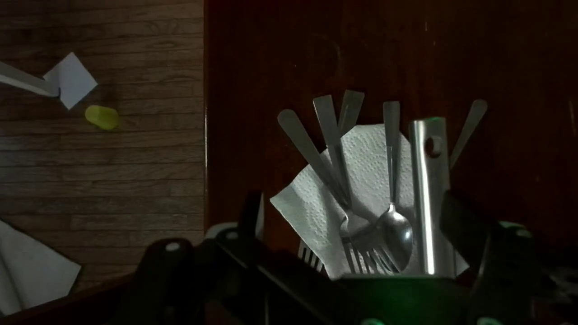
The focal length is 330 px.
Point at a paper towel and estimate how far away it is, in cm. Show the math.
Position in the image: (43, 271)
Edges: (16, 289), (41, 243)
Size in pixels = √((41 − 16)² + (289 − 243)²) = 52 px
Actual size ≈ 19.1 cm
Distance = focal length × actual size ÷ size in pixels = 330 × 19.1 ÷ 52 = 121.2 cm
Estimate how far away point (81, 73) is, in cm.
122.8
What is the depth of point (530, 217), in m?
0.301
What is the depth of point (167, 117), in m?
1.184
